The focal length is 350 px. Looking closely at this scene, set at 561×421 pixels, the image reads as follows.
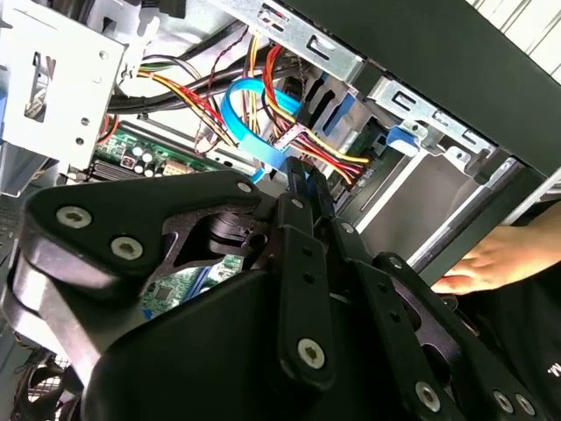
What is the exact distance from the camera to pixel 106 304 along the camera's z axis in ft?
0.228

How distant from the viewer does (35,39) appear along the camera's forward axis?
0.418 feet

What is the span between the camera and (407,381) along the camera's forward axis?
0.068m

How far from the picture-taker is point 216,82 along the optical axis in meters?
0.243

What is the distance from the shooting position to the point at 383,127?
18.3 centimetres

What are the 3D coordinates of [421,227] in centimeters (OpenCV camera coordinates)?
(10.2, 1.4, 24.9)

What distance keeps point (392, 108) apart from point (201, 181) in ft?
0.330

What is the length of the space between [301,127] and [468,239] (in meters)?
0.130

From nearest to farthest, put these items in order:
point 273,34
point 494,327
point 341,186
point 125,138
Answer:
point 273,34 → point 341,186 → point 125,138 → point 494,327

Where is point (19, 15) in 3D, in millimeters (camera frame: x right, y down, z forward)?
(-93, -69, 123)

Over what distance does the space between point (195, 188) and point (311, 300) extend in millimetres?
47

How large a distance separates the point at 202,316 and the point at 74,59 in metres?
0.120

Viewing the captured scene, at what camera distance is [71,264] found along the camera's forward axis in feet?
0.214

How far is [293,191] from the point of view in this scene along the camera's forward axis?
0.442 feet

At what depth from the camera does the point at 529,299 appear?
657 mm

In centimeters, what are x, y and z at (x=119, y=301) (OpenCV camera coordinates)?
(-3.2, 1.9, 7.0)

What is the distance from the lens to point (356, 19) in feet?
0.430

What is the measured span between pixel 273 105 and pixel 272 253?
0.307 ft

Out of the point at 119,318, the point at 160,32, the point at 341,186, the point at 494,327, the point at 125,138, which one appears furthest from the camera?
the point at 494,327

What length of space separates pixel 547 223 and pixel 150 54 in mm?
505

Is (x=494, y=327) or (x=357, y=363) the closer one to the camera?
(x=357, y=363)

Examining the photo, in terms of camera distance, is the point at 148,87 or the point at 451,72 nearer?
the point at 451,72

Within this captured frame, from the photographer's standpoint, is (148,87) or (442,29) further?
(148,87)
